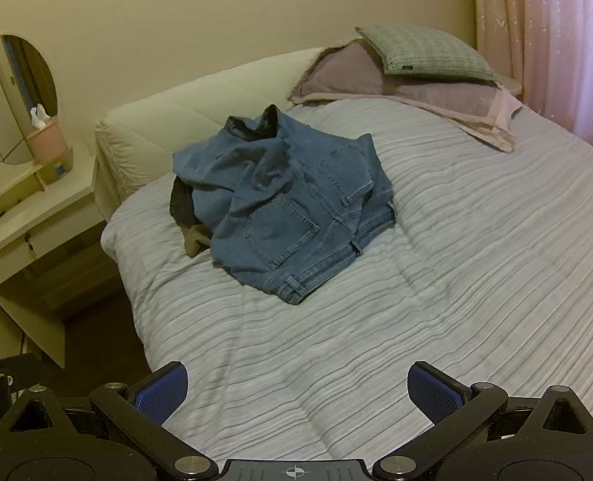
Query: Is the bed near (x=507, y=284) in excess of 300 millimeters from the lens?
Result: yes
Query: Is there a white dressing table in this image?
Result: yes
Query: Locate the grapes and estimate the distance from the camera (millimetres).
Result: I can't tell, because I don't see any grapes.
